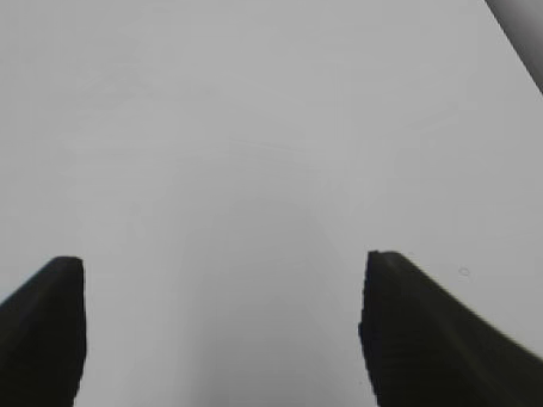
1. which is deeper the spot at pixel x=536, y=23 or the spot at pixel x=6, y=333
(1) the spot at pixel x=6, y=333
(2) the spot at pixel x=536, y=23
(2) the spot at pixel x=536, y=23
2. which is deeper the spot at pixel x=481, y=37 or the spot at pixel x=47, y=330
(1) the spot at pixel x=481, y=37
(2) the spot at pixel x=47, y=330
(1) the spot at pixel x=481, y=37
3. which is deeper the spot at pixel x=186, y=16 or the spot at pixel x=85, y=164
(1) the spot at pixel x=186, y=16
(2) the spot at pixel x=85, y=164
(1) the spot at pixel x=186, y=16
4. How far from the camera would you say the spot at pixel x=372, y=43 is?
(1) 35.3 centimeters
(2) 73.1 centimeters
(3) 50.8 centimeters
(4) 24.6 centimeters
(3) 50.8 centimeters
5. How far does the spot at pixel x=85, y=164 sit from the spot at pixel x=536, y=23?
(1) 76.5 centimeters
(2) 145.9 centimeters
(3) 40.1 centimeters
(3) 40.1 centimeters
